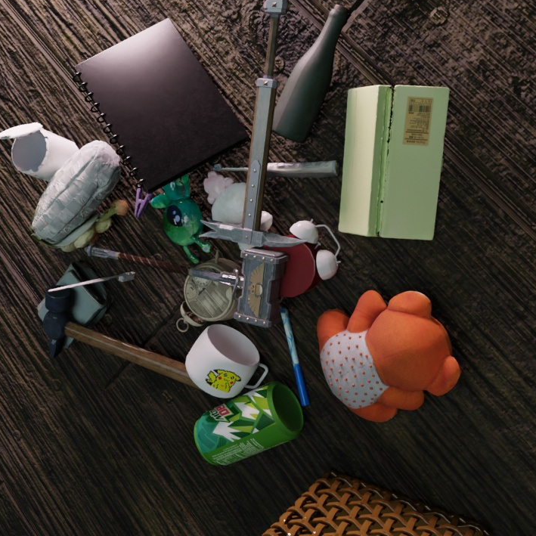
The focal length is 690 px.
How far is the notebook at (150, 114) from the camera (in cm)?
98.2
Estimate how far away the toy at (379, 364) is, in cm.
87.2
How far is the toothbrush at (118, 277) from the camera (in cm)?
105.2
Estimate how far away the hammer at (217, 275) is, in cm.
99.0
